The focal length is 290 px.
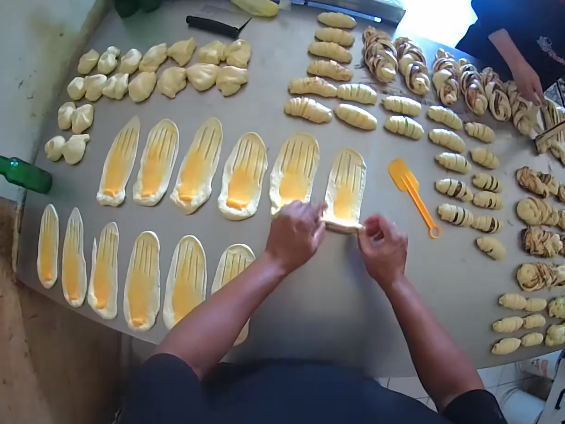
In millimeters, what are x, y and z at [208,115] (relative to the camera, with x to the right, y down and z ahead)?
(-166, -208, 585)

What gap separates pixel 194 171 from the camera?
558 mm

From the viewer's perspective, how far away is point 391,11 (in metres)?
0.594

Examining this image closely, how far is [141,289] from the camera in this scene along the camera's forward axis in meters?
0.517

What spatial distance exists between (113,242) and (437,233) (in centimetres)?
70.7

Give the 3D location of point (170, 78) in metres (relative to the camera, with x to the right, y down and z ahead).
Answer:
(-0.271, -0.307, 0.578)

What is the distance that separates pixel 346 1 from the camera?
2.082 ft

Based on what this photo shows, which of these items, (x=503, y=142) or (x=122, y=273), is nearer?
(x=122, y=273)

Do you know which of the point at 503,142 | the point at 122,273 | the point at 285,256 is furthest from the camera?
the point at 503,142

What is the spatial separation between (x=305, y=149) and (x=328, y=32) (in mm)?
326

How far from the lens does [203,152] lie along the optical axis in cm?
56.8

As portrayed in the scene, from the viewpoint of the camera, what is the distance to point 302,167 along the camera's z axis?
0.569 meters

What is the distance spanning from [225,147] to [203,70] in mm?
196

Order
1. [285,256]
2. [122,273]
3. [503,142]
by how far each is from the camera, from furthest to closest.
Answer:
[503,142], [122,273], [285,256]

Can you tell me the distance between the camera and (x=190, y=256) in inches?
20.90

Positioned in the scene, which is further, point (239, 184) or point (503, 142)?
point (503, 142)

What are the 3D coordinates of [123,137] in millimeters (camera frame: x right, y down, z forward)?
(-374, -165, 569)

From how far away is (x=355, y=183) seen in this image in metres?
0.566

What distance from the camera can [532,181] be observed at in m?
0.545

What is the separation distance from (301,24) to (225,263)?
0.621m

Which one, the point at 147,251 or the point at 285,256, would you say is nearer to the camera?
the point at 285,256

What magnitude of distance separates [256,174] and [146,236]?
26.0cm

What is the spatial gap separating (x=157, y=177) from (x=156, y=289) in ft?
0.737
